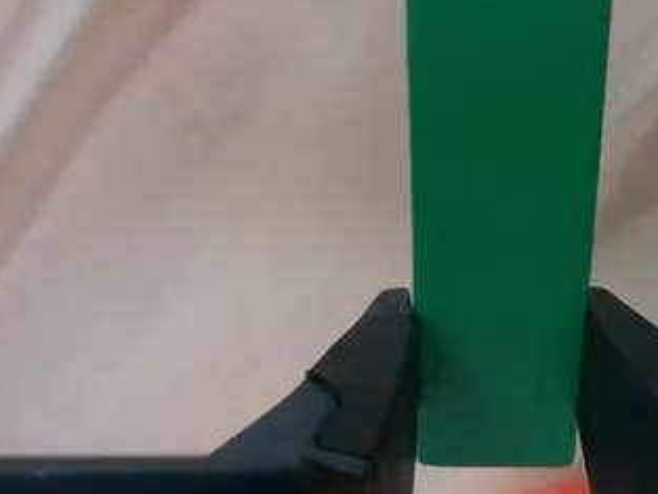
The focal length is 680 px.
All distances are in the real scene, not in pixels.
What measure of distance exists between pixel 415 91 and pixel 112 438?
0.391 ft

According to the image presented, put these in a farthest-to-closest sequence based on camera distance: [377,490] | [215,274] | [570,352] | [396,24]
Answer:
[215,274] → [396,24] → [570,352] → [377,490]

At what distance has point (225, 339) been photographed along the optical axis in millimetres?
153

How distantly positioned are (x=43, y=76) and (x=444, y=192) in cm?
8.9

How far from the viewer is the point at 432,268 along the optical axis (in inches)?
3.58

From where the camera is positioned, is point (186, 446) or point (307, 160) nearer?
point (307, 160)

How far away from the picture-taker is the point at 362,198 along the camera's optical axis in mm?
137

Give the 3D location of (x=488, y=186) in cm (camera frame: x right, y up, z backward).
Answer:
(2.0, 0.8, -8.5)

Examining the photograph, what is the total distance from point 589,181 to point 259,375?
9.4 centimetres

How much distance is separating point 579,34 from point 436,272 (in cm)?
3.6

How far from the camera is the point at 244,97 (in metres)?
0.133

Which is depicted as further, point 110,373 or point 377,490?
point 110,373

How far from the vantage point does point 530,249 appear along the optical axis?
3.43 inches

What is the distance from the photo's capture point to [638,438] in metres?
0.070

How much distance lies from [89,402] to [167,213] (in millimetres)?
50

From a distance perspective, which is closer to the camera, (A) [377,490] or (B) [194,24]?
(A) [377,490]

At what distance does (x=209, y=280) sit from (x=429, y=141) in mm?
77

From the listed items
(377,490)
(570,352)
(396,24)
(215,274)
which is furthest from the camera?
(215,274)

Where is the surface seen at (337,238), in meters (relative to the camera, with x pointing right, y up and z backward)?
(0.002, 0.002, -0.141)

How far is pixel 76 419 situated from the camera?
0.541ft

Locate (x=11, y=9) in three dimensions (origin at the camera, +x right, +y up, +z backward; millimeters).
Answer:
(-58, 44, -134)

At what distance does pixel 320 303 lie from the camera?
14.7 cm

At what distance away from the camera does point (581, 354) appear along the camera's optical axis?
89 millimetres
